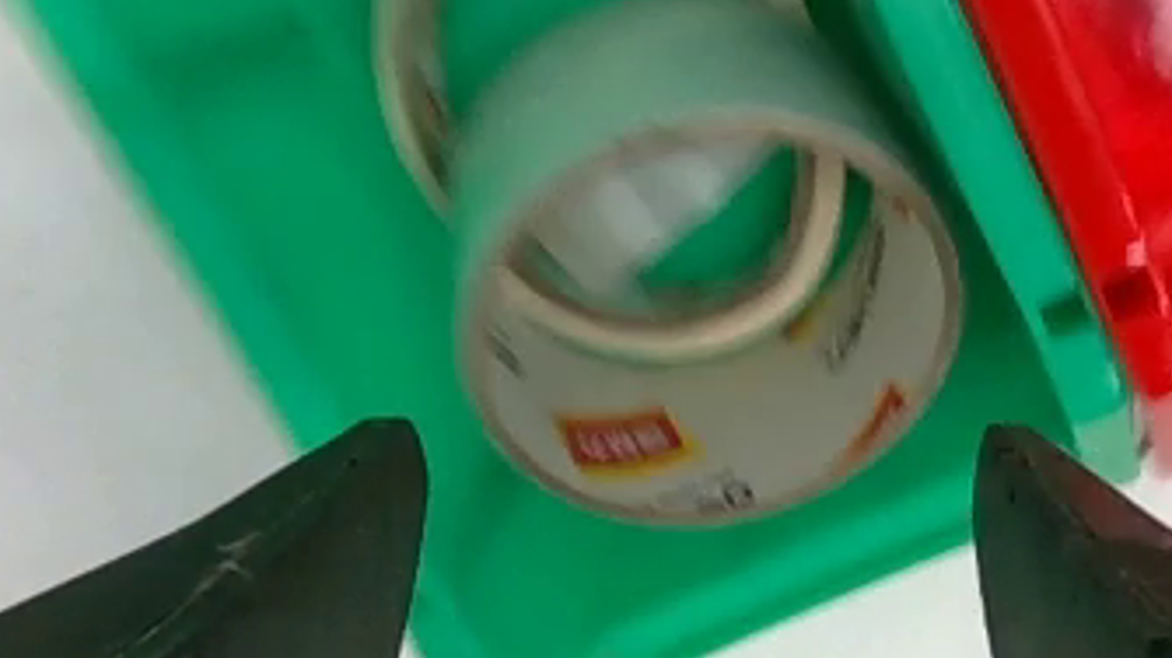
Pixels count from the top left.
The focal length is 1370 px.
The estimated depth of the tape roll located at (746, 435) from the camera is 24.6 centimetres.
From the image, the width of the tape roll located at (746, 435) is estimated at 7.4 centimetres.
